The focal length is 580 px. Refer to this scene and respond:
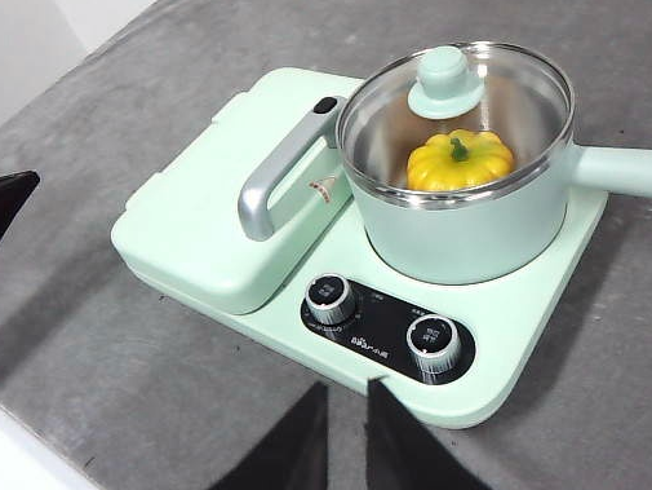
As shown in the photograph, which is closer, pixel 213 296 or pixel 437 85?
pixel 437 85

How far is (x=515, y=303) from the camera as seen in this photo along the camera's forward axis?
0.39 m

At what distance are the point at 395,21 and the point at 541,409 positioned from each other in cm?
55.6

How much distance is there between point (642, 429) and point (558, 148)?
0.613ft

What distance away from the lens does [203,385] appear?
0.48 m

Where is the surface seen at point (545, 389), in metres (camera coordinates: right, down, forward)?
(0.152, 0.100, 0.398)

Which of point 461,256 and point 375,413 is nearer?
point 375,413

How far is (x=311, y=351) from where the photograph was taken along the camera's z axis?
1.333 ft

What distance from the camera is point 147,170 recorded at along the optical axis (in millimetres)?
704

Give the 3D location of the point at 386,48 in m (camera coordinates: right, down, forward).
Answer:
(0.076, -0.245, 0.732)

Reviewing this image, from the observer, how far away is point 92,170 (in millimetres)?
734

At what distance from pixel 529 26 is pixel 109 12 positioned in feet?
3.67

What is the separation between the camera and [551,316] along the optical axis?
0.43 m

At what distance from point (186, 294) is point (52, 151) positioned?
43.6cm

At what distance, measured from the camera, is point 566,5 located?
0.68 meters

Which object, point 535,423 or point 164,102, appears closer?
point 535,423

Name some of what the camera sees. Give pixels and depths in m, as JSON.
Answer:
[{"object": "pumpkin", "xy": [460, 160], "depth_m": 0.416}, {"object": "steamer", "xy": [470, 219], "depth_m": 0.356}, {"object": "lid", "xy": [455, 101], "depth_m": 0.368}]

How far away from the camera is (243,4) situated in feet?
3.02
